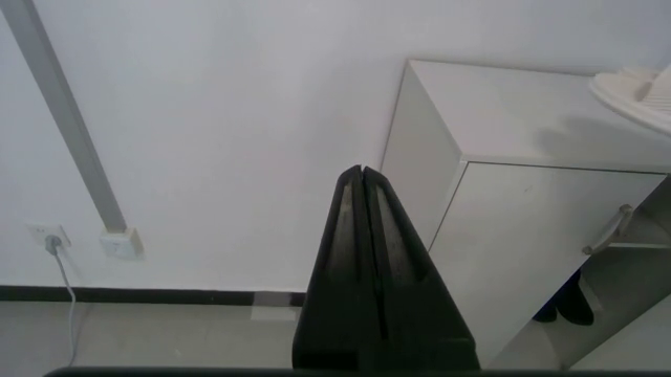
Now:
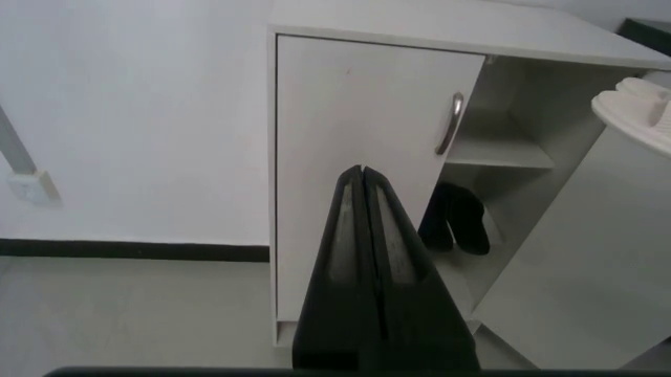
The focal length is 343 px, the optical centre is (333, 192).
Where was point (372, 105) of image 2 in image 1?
[538, 216]
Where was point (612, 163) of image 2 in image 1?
out of view
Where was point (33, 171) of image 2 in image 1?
[123, 229]
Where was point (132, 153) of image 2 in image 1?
[223, 213]
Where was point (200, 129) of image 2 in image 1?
[295, 191]
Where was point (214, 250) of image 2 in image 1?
[287, 296]
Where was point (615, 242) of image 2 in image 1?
out of view
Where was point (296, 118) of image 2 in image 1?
[461, 230]
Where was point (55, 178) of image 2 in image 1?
[143, 235]
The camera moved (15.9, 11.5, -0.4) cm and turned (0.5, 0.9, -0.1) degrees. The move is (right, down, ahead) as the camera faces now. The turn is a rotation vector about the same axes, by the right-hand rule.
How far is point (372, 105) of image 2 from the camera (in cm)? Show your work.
In image 1: (538, 216)
Lens distortion: small
Corrected for the turn = (538, 216) rotated by (-0.5, -0.9, 0.1) degrees = (531, 219)
Disparity in x = 531 - 372 = 159 px
Pixels from centre = 531 - 333 = 198 px
Depth = (focal length × move right - pixels from centre × move ahead) / disparity = (343 × 15.9 - 198 × (-0.4)) / 159 = (5453.7 - (-79.2)) / 159 = 5532.9 / 159 = 34.8 cm
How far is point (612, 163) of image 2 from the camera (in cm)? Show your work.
In image 1: out of view, so can't triangulate
Estimated depth ≈ 41.1 cm
